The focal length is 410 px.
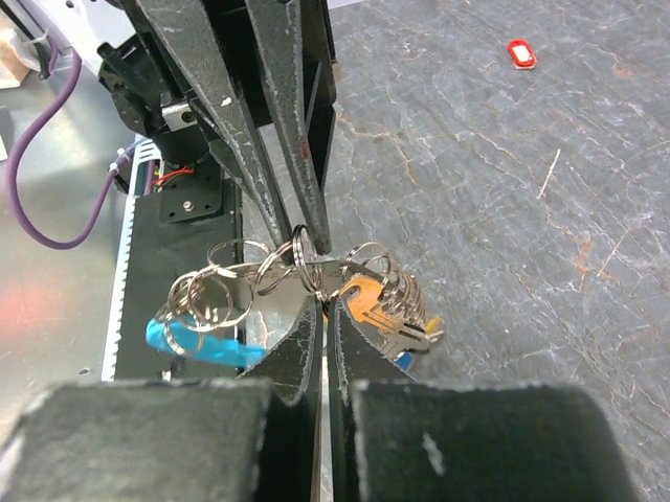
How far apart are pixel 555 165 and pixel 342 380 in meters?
0.401

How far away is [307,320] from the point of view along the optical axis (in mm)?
122

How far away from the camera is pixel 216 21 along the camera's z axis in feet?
0.470

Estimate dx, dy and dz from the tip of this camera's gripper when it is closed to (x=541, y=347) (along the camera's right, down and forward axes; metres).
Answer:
(0.165, 0.054, 0.169)

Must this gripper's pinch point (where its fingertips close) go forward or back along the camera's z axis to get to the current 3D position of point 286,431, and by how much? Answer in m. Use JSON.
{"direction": "back", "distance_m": 0.104}

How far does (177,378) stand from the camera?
352 millimetres

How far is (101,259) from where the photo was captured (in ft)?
1.422

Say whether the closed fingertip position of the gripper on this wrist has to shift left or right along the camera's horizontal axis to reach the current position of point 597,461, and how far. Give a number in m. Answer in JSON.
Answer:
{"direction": "right", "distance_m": 0.022}

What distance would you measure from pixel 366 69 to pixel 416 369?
0.378m

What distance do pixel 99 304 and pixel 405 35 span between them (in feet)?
1.613

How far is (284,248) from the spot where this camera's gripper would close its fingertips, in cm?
2.7

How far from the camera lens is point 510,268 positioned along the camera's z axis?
35.5 cm

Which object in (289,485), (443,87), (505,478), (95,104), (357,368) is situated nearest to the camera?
(505,478)

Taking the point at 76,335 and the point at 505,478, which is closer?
the point at 505,478

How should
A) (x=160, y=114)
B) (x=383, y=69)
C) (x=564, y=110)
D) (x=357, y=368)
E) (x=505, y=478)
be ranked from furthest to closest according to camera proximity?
(x=383, y=69) > (x=564, y=110) > (x=160, y=114) > (x=357, y=368) > (x=505, y=478)

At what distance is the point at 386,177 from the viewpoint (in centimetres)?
42.6

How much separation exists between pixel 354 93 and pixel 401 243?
0.220m

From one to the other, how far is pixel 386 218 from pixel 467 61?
24.7cm

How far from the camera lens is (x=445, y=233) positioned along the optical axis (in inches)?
15.05

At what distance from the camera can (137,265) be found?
41.8 cm

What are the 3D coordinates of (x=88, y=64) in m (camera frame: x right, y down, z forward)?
(-0.216, -0.166, 0.358)

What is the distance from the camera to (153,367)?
14.17 inches

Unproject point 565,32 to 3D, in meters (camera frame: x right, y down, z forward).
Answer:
(0.282, -0.266, 0.492)

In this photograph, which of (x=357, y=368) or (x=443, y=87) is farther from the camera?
(x=443, y=87)

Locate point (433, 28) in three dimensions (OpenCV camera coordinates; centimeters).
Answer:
(13.3, -29.5, 53.7)

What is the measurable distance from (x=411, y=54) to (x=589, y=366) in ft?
1.342

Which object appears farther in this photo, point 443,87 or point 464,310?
point 443,87
